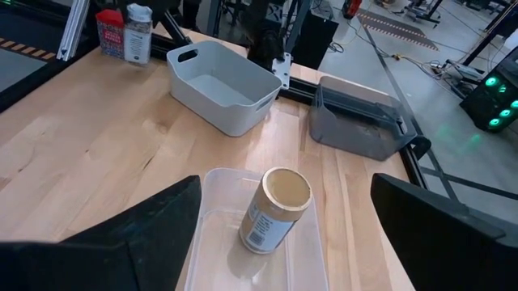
(1) Along the approach vector, what's the offset from the TCP to the tan cork-topped jar (m)?
Solution: Only counting the approach direction, the tan cork-topped jar is forward of the fingertip plane by 0.135 meters.
(2) For alignment with the tan cork-topped jar, how much vertical motion in the tool frame does the gripper need (m)?
Solution: Measured in the wrist cam image, the tan cork-topped jar's vertical distance from the end effector's aim line is 0.104 meters down.
